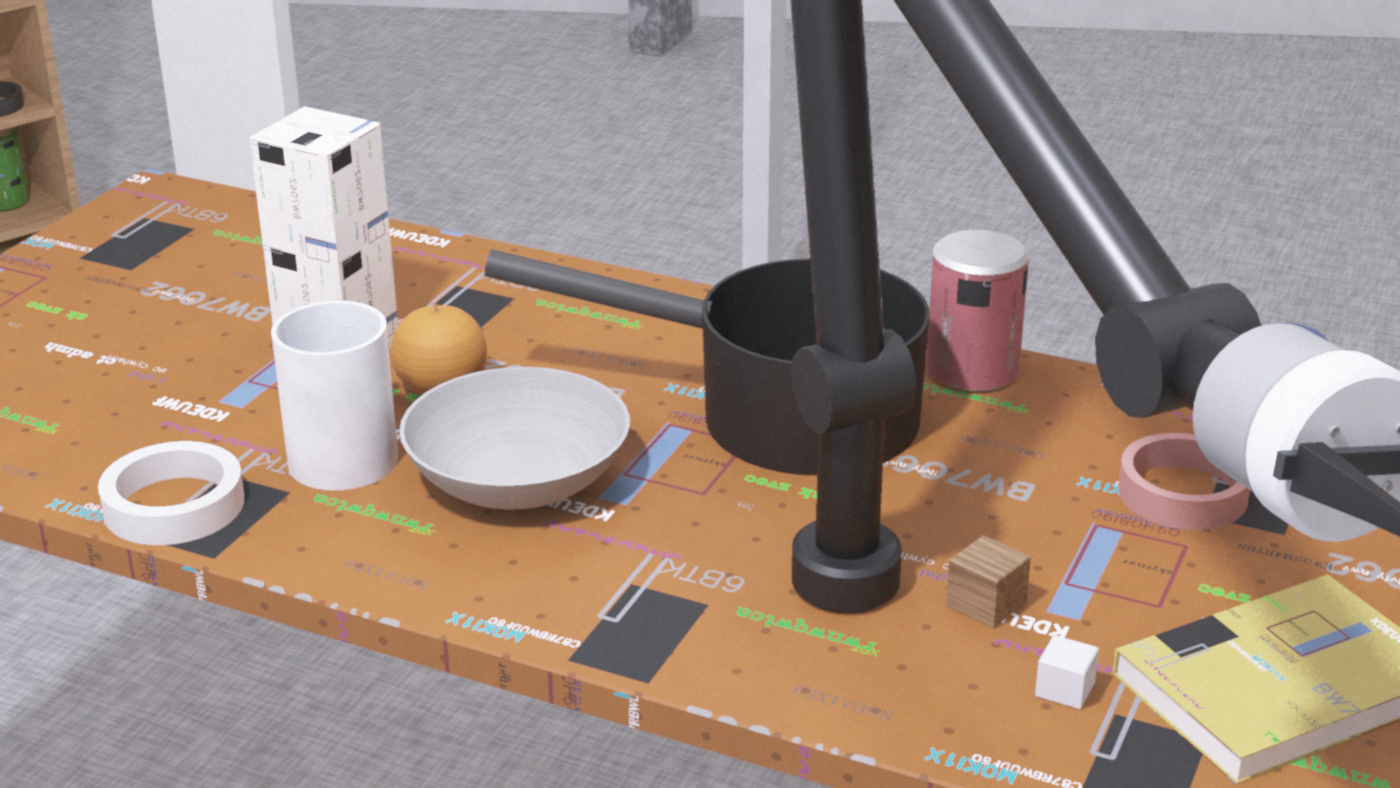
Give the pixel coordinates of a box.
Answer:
(324,213)

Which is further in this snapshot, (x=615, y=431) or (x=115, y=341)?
(x=115, y=341)

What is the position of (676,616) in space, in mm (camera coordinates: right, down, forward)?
(-16, 147, 1352)

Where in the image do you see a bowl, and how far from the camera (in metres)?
(515, 435), 1.536 metres

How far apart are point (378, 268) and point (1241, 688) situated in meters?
0.75

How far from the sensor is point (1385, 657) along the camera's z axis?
127.7cm

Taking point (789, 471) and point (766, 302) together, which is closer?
point (789, 471)

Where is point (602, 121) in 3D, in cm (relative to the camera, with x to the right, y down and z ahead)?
(-19.2, -53.6, 401.0)

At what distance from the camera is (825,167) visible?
1.24m

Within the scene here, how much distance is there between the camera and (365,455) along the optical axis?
148.0 cm

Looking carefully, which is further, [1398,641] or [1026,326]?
[1026,326]

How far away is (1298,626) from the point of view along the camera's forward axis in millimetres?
1306

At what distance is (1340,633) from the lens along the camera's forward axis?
1.30 m

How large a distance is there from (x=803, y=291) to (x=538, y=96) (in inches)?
102.45

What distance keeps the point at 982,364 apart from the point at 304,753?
113.2 cm

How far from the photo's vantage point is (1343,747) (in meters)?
1.24

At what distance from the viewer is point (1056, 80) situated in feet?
13.74

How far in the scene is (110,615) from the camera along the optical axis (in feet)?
8.56

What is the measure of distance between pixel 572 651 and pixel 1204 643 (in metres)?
0.40
